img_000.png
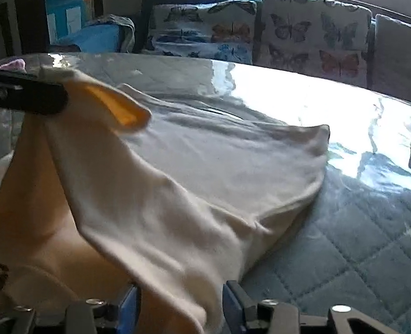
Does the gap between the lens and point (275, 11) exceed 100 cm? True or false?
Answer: true
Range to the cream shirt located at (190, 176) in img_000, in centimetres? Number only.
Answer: 29.8
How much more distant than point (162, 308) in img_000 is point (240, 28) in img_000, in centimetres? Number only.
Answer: 158.4
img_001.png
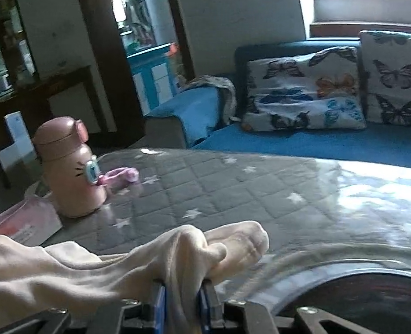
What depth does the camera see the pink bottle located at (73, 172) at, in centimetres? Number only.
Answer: 46.2
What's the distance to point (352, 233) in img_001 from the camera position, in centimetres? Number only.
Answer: 34.5
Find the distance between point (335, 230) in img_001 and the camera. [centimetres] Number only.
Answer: 35.7
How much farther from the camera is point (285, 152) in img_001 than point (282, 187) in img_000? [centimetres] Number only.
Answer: 104.0
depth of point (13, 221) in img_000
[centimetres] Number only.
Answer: 19.1
